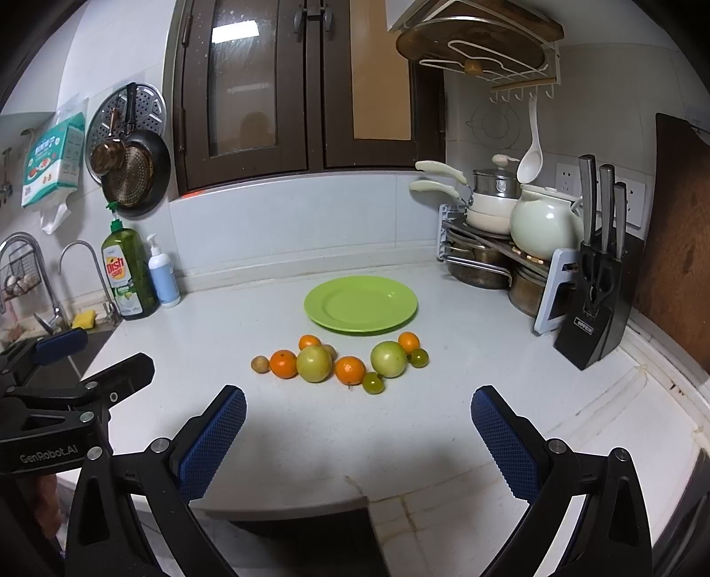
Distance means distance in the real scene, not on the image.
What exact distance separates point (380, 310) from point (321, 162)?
0.43 meters

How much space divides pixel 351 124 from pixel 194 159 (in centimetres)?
43.1

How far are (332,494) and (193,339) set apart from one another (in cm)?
39.5

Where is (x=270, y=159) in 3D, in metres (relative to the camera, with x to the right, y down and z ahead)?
(-0.232, -0.378, 0.613)

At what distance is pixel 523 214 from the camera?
416mm

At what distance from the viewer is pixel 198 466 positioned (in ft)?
0.22

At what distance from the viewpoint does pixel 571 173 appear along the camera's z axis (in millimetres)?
440

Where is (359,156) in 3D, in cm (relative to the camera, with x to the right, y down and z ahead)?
(-0.1, -40.0, 66.3)

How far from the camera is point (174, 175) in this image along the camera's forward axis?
53.5cm

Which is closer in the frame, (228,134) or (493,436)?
(493,436)

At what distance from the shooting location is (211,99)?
1.614ft

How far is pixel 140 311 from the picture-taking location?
20.16 inches

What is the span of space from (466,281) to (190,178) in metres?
0.77

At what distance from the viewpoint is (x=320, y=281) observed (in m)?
0.67

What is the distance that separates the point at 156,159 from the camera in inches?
17.18

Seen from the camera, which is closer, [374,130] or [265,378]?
[265,378]

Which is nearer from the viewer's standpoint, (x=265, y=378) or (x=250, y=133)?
(x=265, y=378)

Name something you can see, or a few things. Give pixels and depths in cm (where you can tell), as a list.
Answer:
- packet (53, 160)
- black knife block (593, 306): 31.7 cm
